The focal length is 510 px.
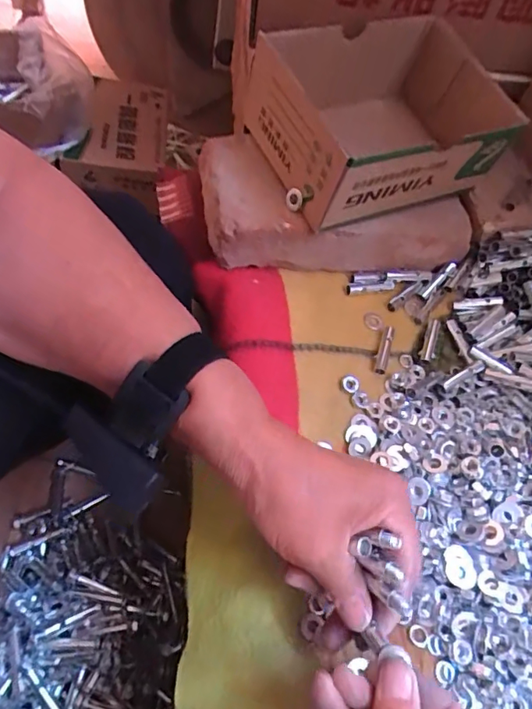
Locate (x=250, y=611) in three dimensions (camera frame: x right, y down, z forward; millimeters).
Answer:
(-9, 156, 312)

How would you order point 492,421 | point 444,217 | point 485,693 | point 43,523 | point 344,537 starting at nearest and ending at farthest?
point 344,537 → point 485,693 → point 492,421 → point 444,217 → point 43,523

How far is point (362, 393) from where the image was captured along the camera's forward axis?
1.321 ft

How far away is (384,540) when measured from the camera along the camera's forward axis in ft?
0.868

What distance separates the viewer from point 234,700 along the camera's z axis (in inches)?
11.18

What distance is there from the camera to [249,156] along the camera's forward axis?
429mm

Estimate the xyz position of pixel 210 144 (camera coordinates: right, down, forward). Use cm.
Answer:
(-4.7, -17.8, 43.5)

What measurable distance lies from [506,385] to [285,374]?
190mm

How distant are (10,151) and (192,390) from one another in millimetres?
176

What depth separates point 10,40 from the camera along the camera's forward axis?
62.3 centimetres

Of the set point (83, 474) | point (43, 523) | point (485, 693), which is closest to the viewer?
point (485, 693)

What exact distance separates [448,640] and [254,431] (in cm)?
18.1

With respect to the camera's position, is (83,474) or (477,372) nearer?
(477,372)

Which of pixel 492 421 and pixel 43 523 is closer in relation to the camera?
pixel 492 421

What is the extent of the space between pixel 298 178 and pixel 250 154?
0.064m

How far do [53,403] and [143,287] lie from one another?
9.9cm

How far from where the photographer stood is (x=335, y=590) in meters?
0.268

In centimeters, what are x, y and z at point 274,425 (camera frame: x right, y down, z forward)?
(0.4, 3.9, 28.1)

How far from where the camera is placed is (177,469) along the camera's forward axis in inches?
21.99

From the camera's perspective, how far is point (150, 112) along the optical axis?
721mm

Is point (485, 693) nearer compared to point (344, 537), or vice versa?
point (344, 537)

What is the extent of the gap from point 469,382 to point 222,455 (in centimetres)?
25.0

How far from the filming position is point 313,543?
25.3 cm
